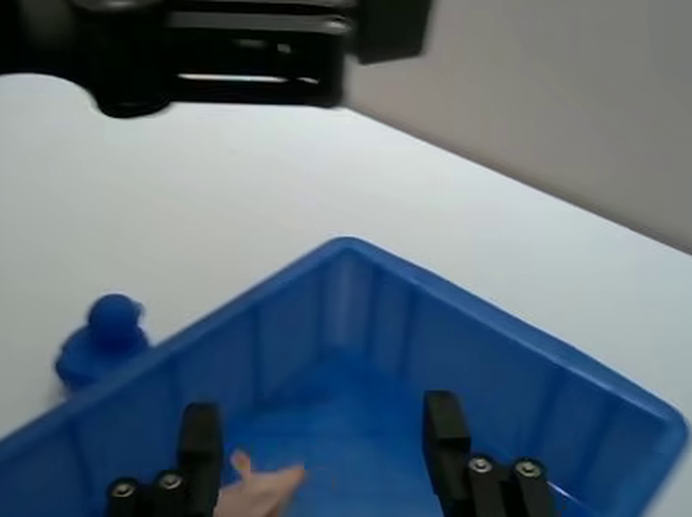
Query: What's the distance to the spot at pixel (459,185) from the camera position, in inches?
Result: About 21.1 inches.
Query: Depth reading at the spot at pixel (430,499), in inches?
Result: Depth: 12.1 inches.
Query: Which is farther from the spot the photo was taken from, the spot at pixel (347,495) or the spot at pixel (471,282)?
Result: Farther: the spot at pixel (471,282)
Query: Compute the depth of the spot at pixel (367,188) in camera coordinates. (Unit: inches)
Result: Roughly 20.8 inches.
Query: Could you figure out which of the spot at pixel (305,213) and the spot at pixel (256,119) is farther away?
Result: The spot at pixel (256,119) is farther.
Query: Checking: how far is the spot at pixel (347,495) from the spot at pixel (305,213), in inches?
Result: ~9.5 inches
Query: Roughly how far is the spot at pixel (256,119) from the spot at pixel (459,185) in the actual scene, in inches?
Result: Somewhere around 7.9 inches.
Query: What distance is there between the spot at pixel (471,282) and the spot at pixel (430,499), in inches?
Result: 6.7 inches or so.
